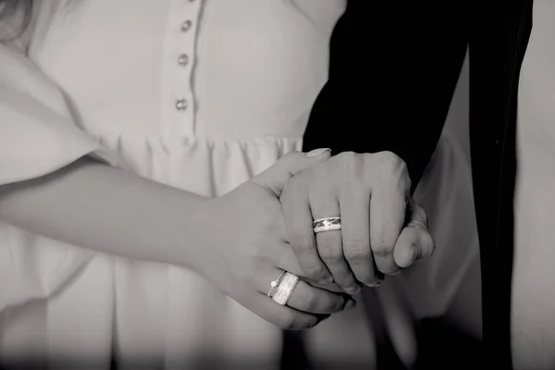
How far is the wedding ring at (285, 289) from where the picture was taken?
Answer:
Approximately 45.1 centimeters
which is deeper point (413, 39) or point (264, 294)
Answer:
Point (413, 39)
Depth of point (444, 38) from the viewer?
Answer:
Approximately 53.4 centimeters
